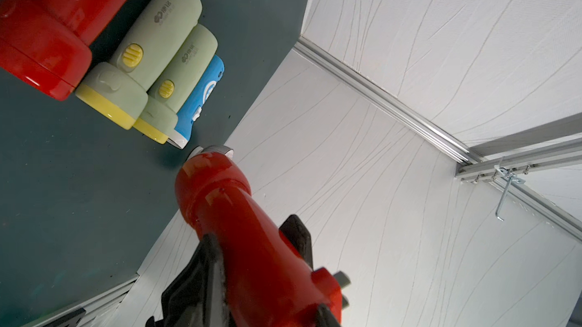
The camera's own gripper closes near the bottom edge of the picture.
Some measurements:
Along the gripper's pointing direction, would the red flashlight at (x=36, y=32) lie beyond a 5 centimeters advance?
yes
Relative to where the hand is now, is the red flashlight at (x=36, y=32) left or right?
left
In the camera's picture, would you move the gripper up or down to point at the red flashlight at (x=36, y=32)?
up
